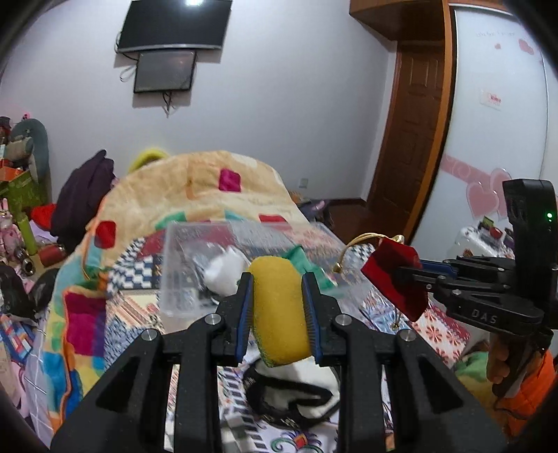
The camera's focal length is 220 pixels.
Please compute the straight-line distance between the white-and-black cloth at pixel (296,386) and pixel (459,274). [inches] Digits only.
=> 7.7
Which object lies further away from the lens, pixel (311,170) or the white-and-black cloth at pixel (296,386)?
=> pixel (311,170)
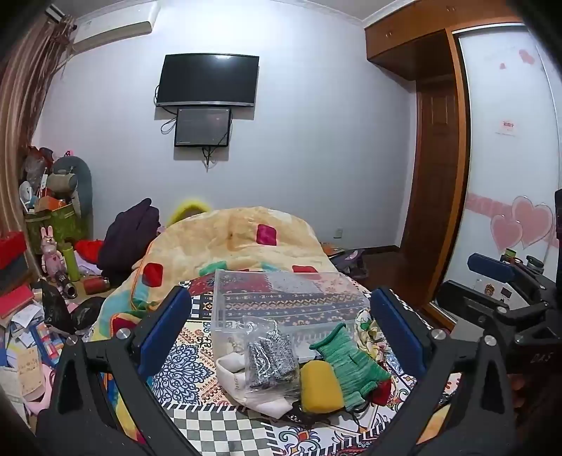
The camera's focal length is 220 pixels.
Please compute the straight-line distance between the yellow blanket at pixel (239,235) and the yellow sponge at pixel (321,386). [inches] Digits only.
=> 27.1
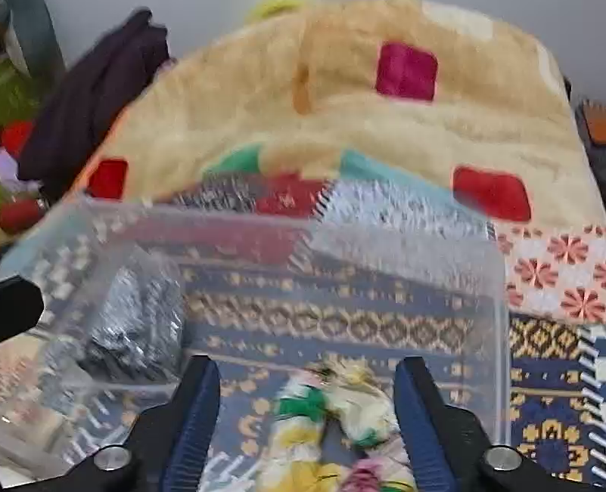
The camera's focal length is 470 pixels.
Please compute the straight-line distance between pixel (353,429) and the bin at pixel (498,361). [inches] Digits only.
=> 2.9
